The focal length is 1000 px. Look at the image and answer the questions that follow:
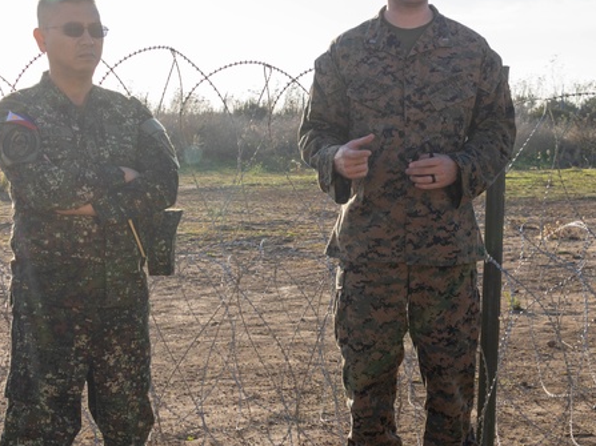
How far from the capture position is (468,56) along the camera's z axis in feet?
12.0

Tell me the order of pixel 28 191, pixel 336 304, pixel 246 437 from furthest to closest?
1. pixel 246 437
2. pixel 336 304
3. pixel 28 191

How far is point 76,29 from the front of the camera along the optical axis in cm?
323

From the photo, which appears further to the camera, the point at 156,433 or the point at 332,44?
the point at 156,433

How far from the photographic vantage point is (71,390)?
3.24 meters

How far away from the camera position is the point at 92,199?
126 inches

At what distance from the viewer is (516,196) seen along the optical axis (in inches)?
694

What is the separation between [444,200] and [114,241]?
117 centimetres

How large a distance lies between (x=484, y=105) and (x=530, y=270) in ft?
22.4

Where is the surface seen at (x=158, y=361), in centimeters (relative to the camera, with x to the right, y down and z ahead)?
(-91, 90, 647)

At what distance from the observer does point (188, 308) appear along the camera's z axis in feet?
26.8

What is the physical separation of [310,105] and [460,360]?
1.10m

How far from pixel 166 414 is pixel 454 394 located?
215 cm

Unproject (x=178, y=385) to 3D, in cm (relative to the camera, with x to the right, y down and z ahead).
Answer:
(-71, 96, 587)

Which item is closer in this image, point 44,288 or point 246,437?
point 44,288

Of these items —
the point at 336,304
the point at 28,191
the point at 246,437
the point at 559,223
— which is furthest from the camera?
the point at 559,223

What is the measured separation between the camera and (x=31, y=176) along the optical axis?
10.4 ft

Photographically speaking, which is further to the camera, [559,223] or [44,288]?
[559,223]

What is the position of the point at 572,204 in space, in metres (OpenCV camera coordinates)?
(4.49, -0.30, 16.51)

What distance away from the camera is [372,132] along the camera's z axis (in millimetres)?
3673

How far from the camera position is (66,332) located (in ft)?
10.6

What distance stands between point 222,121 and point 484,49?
4.33 meters

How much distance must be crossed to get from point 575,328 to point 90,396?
16.6 ft
